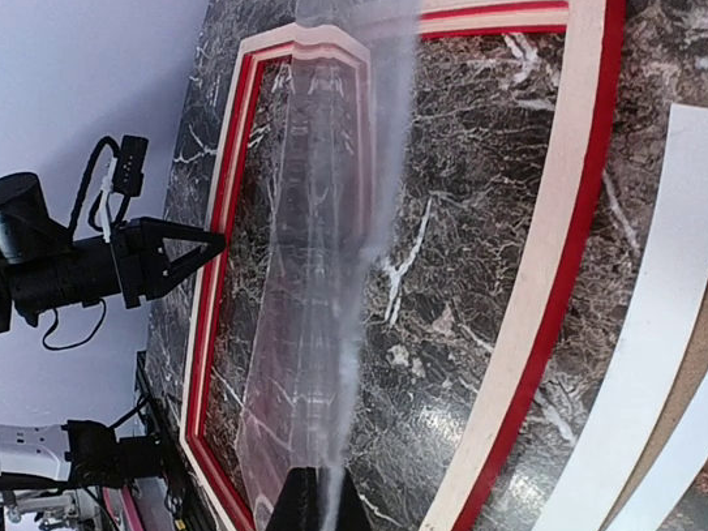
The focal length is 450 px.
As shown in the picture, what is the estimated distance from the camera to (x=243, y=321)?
379 millimetres

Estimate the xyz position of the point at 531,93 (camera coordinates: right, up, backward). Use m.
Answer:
(0.078, 0.074, -0.175)

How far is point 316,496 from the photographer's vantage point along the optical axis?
7.8 cm

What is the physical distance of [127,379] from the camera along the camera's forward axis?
2.338 feet

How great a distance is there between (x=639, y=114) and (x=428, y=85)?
11.4 cm

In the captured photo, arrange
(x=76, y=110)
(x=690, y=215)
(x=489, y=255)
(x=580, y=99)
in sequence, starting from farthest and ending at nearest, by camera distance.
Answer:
(x=76, y=110) → (x=489, y=255) → (x=580, y=99) → (x=690, y=215)

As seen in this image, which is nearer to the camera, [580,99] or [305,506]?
[305,506]

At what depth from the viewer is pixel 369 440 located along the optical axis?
0.809ft

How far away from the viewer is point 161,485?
0.586 metres

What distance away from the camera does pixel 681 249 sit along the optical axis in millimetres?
127

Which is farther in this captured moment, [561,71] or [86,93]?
[86,93]

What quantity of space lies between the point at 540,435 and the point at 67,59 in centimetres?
66.7

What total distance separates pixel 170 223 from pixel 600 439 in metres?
0.352

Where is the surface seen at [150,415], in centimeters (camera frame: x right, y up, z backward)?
(-30.8, -23.2, -60.8)

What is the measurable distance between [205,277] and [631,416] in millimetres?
372

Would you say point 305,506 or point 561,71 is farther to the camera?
point 561,71

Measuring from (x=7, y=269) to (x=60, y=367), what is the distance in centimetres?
41.6

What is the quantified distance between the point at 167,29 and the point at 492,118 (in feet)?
1.842

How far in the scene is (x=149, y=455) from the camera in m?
0.537

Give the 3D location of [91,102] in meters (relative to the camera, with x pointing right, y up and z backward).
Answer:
(-0.365, 0.230, -0.523)

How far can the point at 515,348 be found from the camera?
16.7 centimetres

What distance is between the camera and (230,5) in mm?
456

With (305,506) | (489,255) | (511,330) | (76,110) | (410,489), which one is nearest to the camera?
(305,506)
